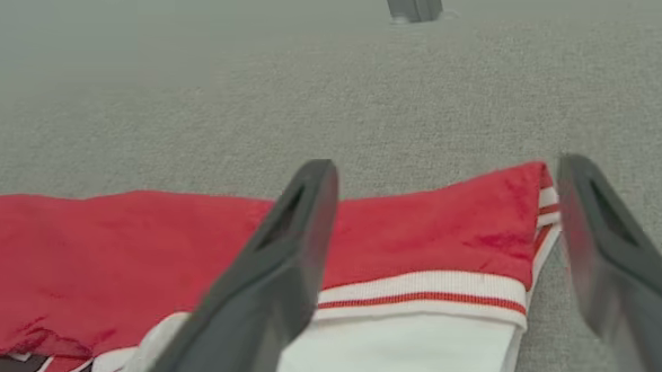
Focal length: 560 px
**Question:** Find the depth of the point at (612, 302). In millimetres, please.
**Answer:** It's roughly 76mm from the lens.

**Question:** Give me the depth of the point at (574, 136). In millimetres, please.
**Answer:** I'd say 270mm.

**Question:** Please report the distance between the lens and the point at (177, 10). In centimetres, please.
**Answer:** I'd say 87cm.

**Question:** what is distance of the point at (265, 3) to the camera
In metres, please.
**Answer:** I'd estimate 0.81m.

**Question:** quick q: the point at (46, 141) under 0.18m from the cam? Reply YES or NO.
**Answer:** NO

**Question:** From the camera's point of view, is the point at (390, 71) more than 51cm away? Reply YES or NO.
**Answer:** NO

